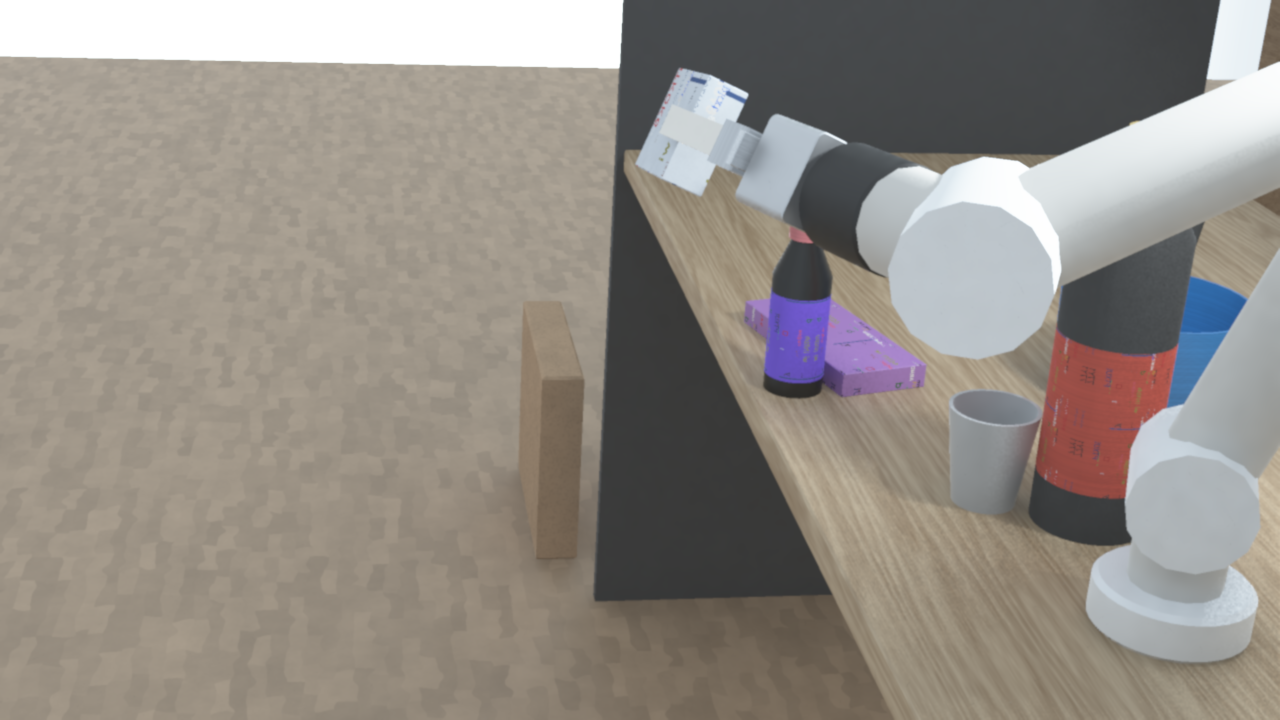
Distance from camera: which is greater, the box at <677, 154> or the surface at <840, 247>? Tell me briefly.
The box at <677, 154>, I'd say.
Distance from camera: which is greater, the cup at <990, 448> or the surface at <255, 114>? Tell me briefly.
The surface at <255, 114>, I'd say.
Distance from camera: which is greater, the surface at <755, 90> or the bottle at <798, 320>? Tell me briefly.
The surface at <755, 90>, I'd say.
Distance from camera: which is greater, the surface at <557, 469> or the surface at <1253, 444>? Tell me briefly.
The surface at <557, 469>, I'd say.
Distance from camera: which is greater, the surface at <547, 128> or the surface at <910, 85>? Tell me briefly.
The surface at <547, 128>, I'd say.
